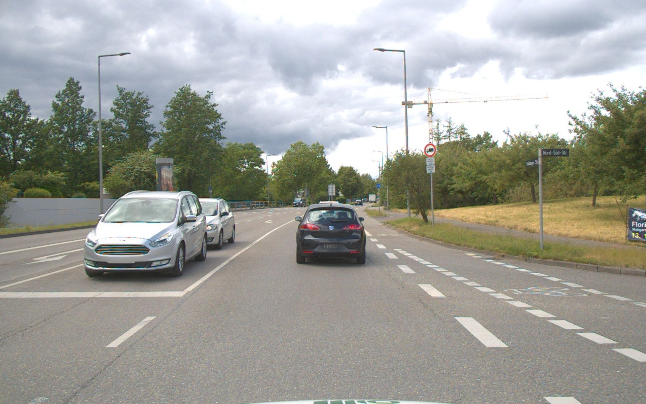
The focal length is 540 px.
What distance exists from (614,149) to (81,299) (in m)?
21.3

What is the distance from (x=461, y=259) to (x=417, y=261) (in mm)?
1472

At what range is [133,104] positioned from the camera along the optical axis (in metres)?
70.4

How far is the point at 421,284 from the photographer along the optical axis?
399 inches

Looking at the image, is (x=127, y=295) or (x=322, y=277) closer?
(x=127, y=295)

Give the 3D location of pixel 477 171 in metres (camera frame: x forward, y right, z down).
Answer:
(45.87, 12.65, -2.20)

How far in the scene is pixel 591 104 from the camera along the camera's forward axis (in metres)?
23.8

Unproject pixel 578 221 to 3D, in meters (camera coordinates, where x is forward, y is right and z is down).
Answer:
(24.54, 11.29, 0.95)

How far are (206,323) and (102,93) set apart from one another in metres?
30.8

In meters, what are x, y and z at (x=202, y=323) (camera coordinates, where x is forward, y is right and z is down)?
(6.88, -1.59, 1.50)

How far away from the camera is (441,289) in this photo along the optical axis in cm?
964

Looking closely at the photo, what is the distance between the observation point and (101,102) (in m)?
33.8

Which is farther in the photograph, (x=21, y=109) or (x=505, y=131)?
(x=21, y=109)

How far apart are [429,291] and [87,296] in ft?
18.5

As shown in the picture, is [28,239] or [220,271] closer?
[220,271]

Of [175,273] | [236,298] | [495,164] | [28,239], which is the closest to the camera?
[236,298]

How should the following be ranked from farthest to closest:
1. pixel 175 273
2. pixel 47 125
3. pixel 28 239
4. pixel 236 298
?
pixel 47 125
pixel 28 239
pixel 175 273
pixel 236 298

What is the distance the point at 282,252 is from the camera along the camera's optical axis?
1623 cm

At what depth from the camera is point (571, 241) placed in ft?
59.4

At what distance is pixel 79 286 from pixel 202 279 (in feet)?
7.24

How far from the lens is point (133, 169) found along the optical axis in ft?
164

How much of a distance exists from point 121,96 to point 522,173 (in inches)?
2088

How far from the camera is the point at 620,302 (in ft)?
27.7
